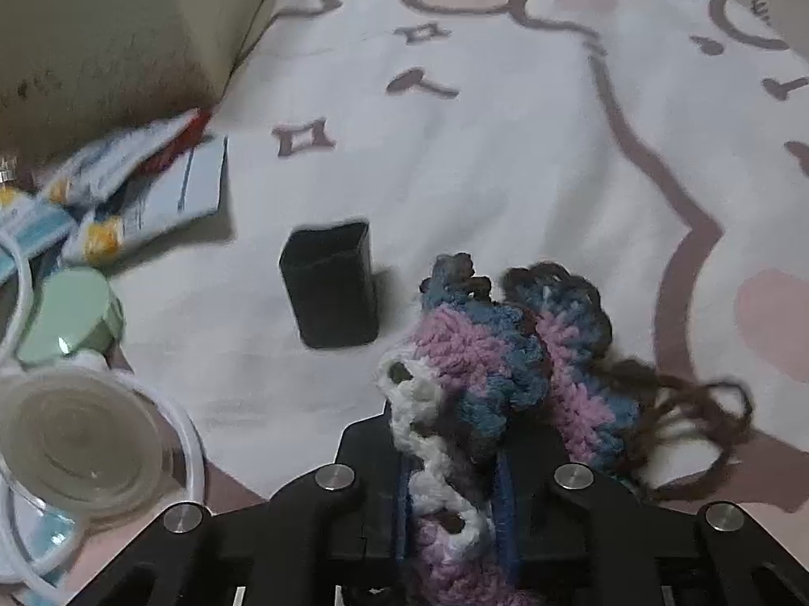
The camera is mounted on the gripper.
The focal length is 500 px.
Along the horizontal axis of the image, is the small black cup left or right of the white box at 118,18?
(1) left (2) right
(2) right
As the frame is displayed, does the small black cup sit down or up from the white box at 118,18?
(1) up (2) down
(2) down
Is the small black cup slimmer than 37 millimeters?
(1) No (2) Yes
(2) Yes
